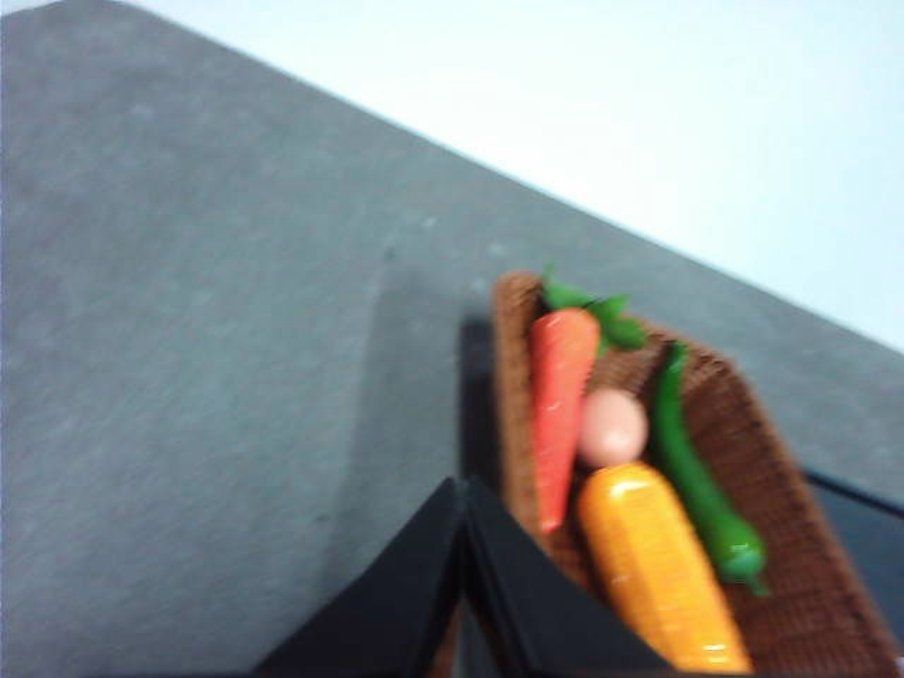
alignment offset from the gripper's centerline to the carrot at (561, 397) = 0.05 m right / 0.09 m down
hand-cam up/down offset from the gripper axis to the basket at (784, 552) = 0.16 m down
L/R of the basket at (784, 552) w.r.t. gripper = right
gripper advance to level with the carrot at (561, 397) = 0.22 m
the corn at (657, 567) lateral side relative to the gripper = right
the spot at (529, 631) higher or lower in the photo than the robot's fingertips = lower
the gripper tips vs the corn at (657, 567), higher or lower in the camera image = higher
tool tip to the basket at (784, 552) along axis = 0.18 m
